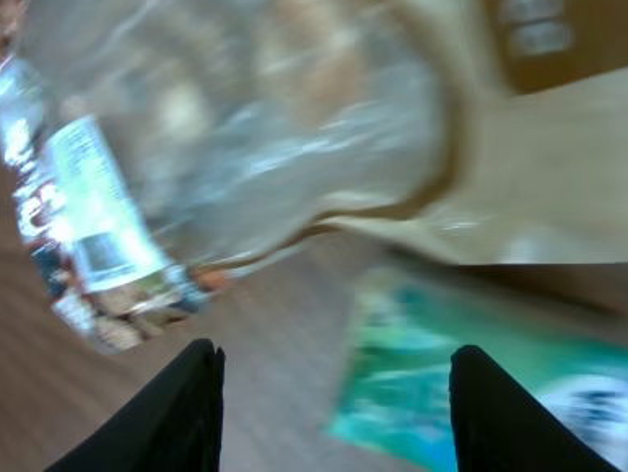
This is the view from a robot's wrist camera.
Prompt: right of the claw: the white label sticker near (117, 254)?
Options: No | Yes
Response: No

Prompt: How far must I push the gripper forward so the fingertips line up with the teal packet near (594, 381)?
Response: 0.017 m

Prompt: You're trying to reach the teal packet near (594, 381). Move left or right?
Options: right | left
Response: right

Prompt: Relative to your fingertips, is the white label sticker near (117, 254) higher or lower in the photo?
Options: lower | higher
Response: higher

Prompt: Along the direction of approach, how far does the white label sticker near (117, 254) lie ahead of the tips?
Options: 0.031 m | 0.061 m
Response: 0.061 m

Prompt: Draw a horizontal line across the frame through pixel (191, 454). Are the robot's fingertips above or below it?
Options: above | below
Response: above

